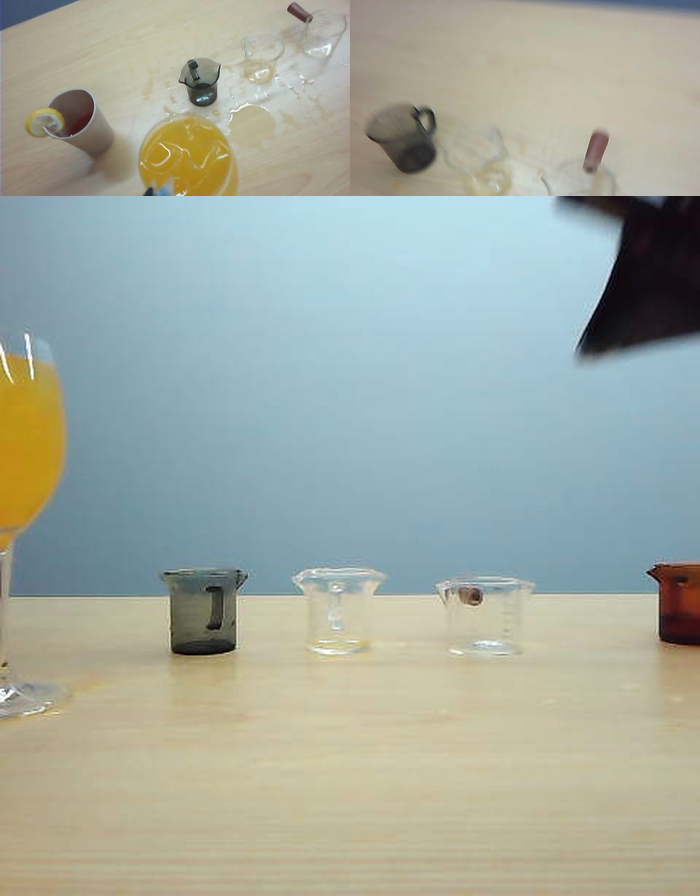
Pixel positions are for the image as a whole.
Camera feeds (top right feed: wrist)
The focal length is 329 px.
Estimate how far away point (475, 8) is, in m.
0.659
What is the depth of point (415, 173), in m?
0.399
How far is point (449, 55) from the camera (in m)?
0.558
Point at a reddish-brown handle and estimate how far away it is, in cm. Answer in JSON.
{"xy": [595, 150], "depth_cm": 33.0}
